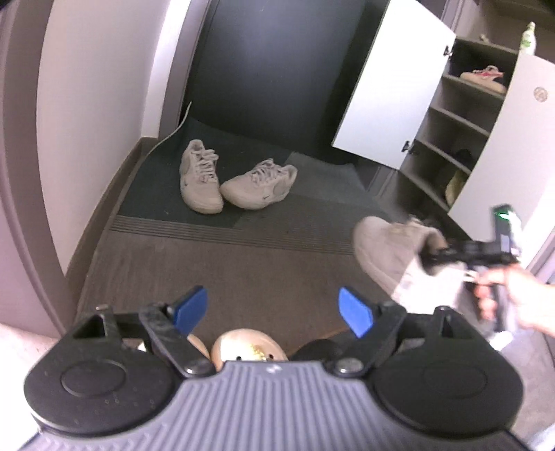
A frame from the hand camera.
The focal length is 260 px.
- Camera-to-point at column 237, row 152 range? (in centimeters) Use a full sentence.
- The camera sees the point at column 237, row 152 at a depth of 101.7cm.
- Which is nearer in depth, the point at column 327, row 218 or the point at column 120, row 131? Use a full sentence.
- Comparing how far the point at column 327, row 218 and the point at column 120, row 131 are from the camera, the nearer is the point at column 120, row 131.
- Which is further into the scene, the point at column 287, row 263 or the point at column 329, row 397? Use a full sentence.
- Given the point at column 287, row 263 and the point at column 329, row 397, the farther one from the lens is the point at column 287, row 263.
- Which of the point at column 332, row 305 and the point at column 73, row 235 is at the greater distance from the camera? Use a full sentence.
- When the point at column 332, row 305 and the point at column 73, row 235 are compared by camera distance, the farther is the point at column 332, row 305.
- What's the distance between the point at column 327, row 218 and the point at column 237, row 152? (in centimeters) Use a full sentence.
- A string stretched from the point at column 327, row 218 to the point at column 237, row 152 would measure 46.9cm.
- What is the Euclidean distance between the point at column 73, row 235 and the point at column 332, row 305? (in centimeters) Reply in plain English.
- Straight-line distance, the point at column 73, row 235 to the point at column 332, row 305: 52.2cm.
